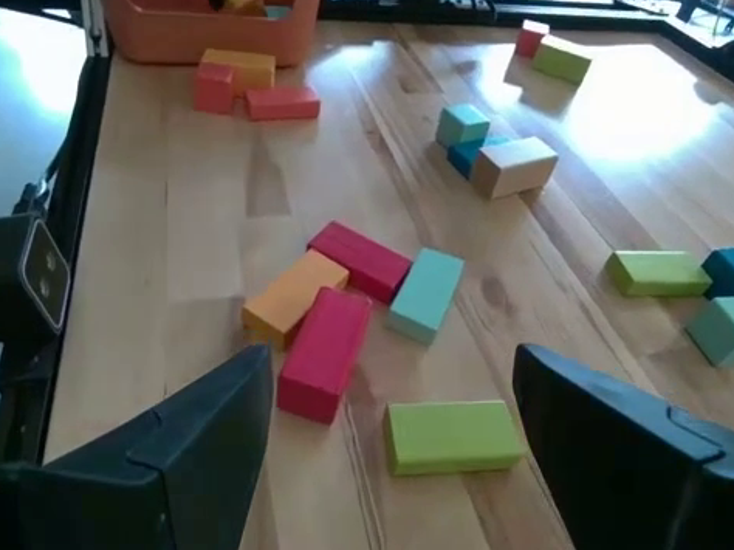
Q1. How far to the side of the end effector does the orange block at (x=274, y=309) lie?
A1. For the orange block at (x=274, y=309): 52 mm left.

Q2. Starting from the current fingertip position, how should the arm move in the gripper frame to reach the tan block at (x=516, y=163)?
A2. 110 mm right, 4 mm up and 285 mm forward, gripper frame.

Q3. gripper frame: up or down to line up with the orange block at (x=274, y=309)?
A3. To aim directly at the orange block at (x=274, y=309), the end effector must shift, in its own frame, down.

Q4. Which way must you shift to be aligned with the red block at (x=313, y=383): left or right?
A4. Left.

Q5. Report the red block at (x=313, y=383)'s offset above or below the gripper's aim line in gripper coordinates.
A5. In the gripper's frame, the vertical correction needed to align with the red block at (x=313, y=383) is 68 mm down.

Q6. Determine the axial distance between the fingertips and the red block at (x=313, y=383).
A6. Still 100 mm.

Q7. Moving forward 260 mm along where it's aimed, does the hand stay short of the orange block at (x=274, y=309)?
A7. No

